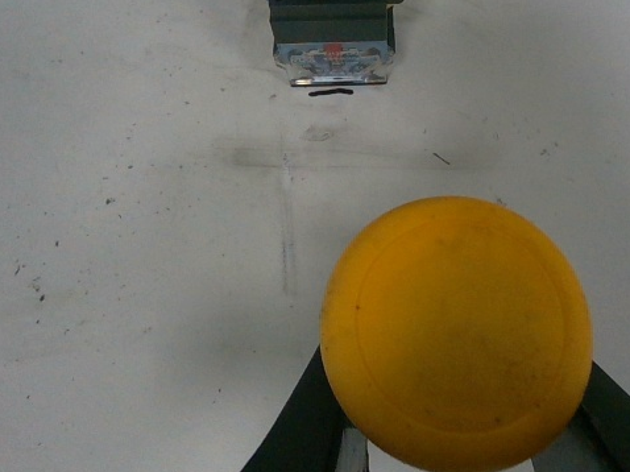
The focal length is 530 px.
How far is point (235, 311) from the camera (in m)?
0.149
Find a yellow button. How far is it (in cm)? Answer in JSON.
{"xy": [458, 326], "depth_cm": 6.8}
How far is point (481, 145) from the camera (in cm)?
16.4
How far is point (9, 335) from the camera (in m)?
0.149
